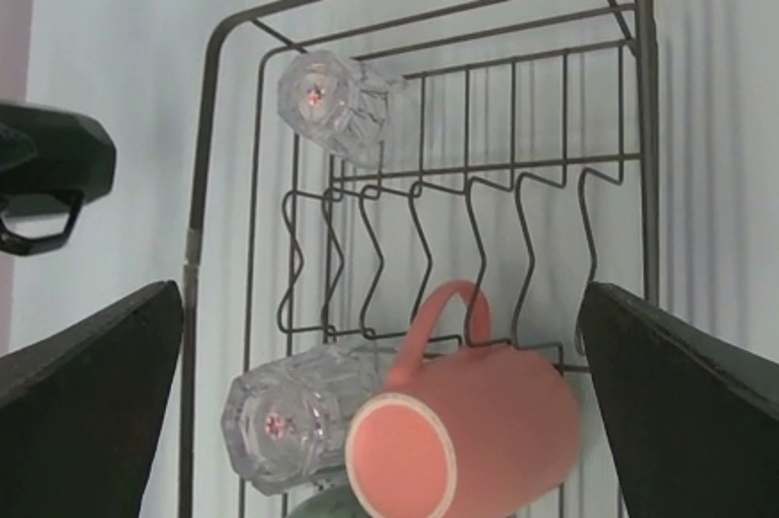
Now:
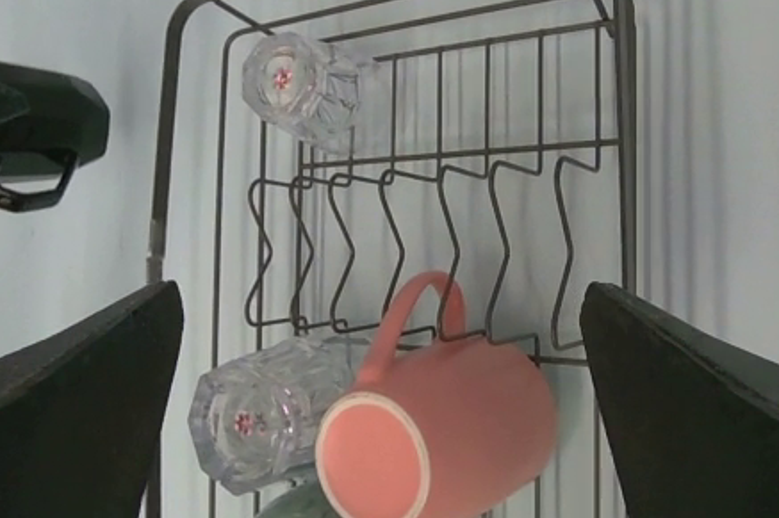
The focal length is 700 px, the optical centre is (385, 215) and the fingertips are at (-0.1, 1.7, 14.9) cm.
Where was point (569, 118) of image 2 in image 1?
[593, 133]
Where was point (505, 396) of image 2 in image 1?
[530, 400]
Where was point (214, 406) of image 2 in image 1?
[246, 409]
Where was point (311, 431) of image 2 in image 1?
[339, 434]
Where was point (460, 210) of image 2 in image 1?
[487, 222]
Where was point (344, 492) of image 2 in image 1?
[373, 490]
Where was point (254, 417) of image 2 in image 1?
[284, 420]
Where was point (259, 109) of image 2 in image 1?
[293, 123]
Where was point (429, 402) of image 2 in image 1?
[456, 404]
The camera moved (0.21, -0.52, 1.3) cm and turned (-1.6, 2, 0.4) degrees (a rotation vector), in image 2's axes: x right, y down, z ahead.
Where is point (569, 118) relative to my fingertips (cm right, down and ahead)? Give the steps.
Same point in image 1: (593, 133)
Lens distortion: small
With the camera's turn undone = (593, 133) rotated by (1.6, -2, -0.4) degrees = (567, 113)
Parallax in y = 113 - 118 = -5 px, too small to triangulate
Depth ≈ 36.7 cm
Right of the camera = (x - centre x) * depth / focal length = (569 - 385) * 36.7 / 700 = 9.6 cm
Down from the camera = (y - centre y) * depth / focal length = (118 - 215) * 36.7 / 700 = -5.1 cm
From the fingertips = (right, down, depth) - fingertips = (9.6, -5.1, 36.7) - (-0.1, 1.7, 14.9) = (9.7, -6.8, 21.8) cm
If I closed now, would that point be between the fingertips? no
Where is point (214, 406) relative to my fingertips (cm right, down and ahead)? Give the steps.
Same point in image 1: (246, 409)
Lens distortion: small, but the shift is too small to rely on once the turn is undone
Depth ≈ 35.4 cm
Right of the camera = (x - centre x) * depth / focal length = (214 - 385) * 35.4 / 700 = -8.6 cm
Down from the camera = (y - centre y) * depth / focal length = (406 - 215) * 35.4 / 700 = 9.7 cm
From the fingertips = (right, down, depth) - fingertips = (-8.6, 9.7, 35.4) - (-0.1, 1.7, 14.9) = (-8.5, 8.0, 20.5) cm
If I closed now, would that point be between the fingertips? no
